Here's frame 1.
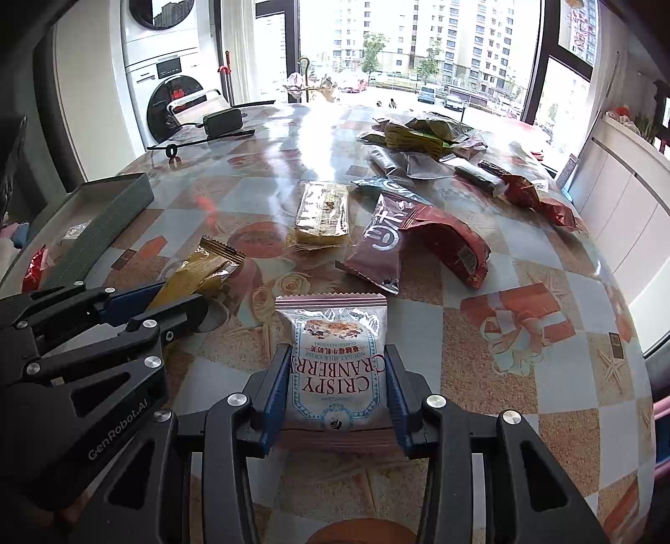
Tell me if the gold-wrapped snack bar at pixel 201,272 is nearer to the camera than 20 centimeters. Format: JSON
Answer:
{"result": true}
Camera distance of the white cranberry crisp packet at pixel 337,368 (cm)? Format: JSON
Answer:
{"result_cm": 9.9}
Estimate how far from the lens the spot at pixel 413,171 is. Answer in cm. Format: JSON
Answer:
{"result_cm": 21.4}
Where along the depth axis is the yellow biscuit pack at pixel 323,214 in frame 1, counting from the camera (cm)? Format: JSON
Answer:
{"result_cm": 16.9}
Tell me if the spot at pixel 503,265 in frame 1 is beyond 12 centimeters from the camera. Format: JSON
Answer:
{"result": true}
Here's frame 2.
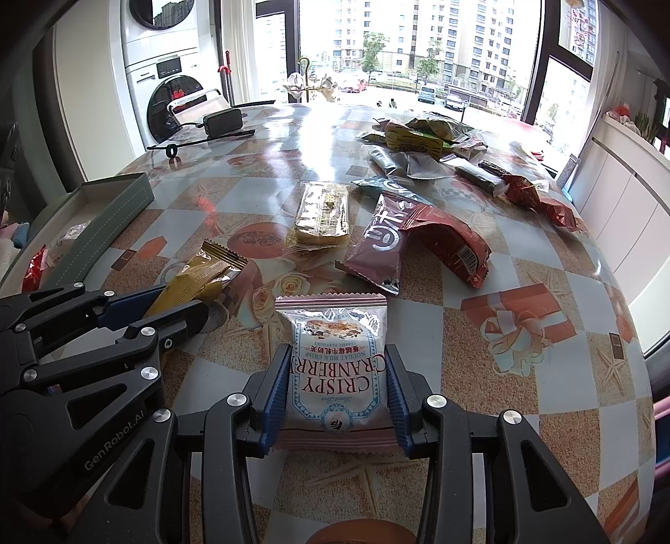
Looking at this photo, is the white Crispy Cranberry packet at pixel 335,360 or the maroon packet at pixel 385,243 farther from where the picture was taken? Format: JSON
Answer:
{"result": "maroon packet"}
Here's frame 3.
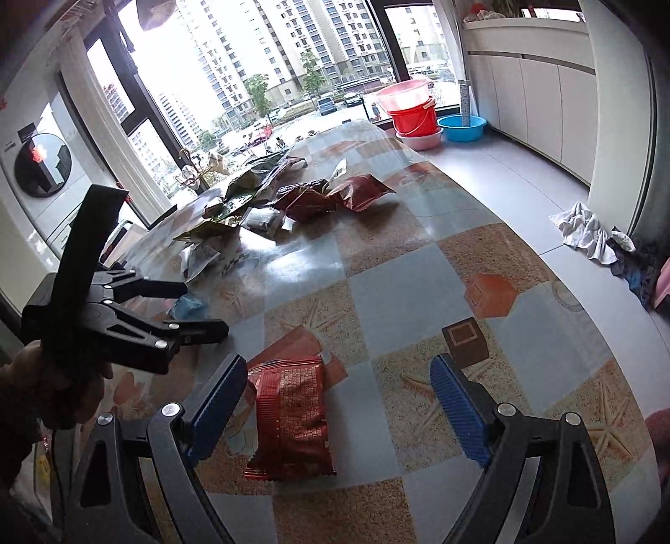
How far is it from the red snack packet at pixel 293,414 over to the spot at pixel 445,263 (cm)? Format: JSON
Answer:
{"result_cm": 11.9}
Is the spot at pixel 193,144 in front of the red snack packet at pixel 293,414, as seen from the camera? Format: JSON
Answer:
{"result": false}
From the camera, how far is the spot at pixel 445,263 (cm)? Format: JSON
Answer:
{"result_cm": 14.7}
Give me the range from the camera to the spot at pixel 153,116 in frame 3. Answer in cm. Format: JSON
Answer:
{"result_cm": 118.5}
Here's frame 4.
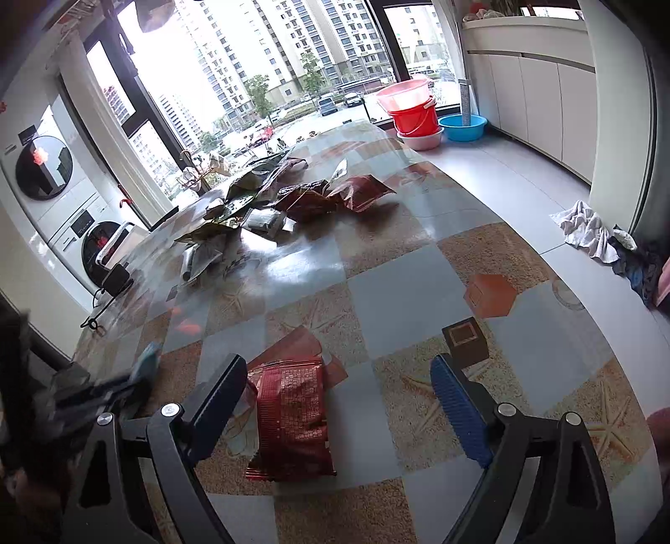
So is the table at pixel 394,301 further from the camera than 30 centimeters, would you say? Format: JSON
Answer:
{"result": false}
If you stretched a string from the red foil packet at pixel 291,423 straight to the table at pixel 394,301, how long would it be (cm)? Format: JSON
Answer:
{"result_cm": 8.5}
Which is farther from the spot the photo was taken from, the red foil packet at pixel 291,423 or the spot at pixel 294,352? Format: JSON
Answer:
{"result": "spot at pixel 294,352"}
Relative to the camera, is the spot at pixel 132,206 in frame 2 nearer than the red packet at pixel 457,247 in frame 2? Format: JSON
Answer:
{"result": false}
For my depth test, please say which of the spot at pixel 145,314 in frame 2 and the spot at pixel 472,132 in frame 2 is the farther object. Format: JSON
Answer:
{"result": "spot at pixel 472,132 in frame 2"}
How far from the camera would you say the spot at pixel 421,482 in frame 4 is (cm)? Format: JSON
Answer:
{"result_cm": 7.9}
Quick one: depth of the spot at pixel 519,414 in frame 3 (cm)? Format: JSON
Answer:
{"result_cm": 6.0}
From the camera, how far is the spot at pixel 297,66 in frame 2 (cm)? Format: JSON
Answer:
{"result_cm": 130.0}
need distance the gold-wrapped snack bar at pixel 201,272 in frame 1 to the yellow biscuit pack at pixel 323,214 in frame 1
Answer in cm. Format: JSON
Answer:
{"result_cm": 8.7}
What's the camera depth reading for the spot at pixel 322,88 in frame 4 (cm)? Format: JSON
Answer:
{"result_cm": 177.1}
